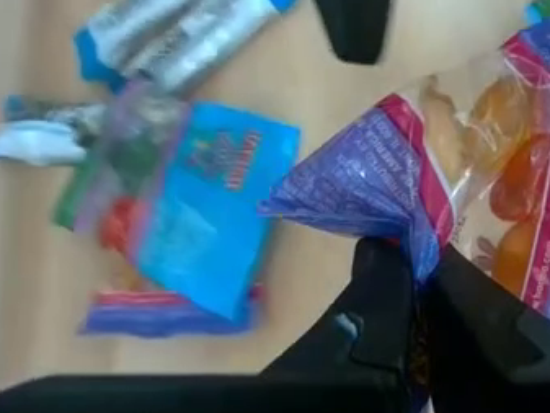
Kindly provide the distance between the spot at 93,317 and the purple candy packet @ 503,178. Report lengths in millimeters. The Euclidean distance from the spot at 93,317 to the purple candy packet @ 503,178 measures 165mm.
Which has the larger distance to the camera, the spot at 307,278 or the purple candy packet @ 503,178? Seen from the camera, of the spot at 307,278 and the purple candy packet @ 503,178 the further one is the spot at 307,278.
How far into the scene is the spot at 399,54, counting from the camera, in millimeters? The depth of the spot at 399,54 is 186mm.
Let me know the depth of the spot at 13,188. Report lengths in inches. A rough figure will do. Along the camera's viewing axis, the spot at 13,188 is 11in out.
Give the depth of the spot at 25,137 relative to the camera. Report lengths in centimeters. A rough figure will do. The depth of the spot at 25,137 is 26cm.
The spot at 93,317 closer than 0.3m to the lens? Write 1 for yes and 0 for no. 1
